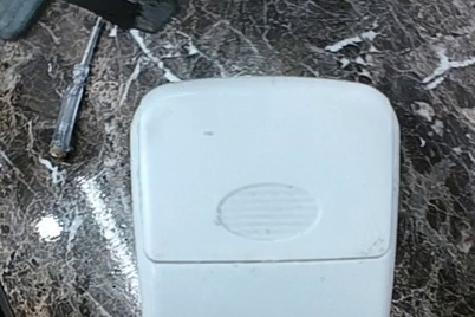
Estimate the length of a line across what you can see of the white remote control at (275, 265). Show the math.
Real size: about 5.1 cm
Opposite edges: (137, 265), (394, 265)
Size in pixels = 394 - 137 = 257 px
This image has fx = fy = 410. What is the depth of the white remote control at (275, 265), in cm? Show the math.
Distance from the camera = focal length * real size / size in pixels = 410 * 5.1 / 257 = 8.1 cm
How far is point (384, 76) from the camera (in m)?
0.264
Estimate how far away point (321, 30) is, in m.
0.276
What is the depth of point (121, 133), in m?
0.273
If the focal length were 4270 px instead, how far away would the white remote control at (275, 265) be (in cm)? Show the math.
Distance from the camera = focal length * real size / size in pixels = 4270 * 5.1 / 257 = 84.7 cm
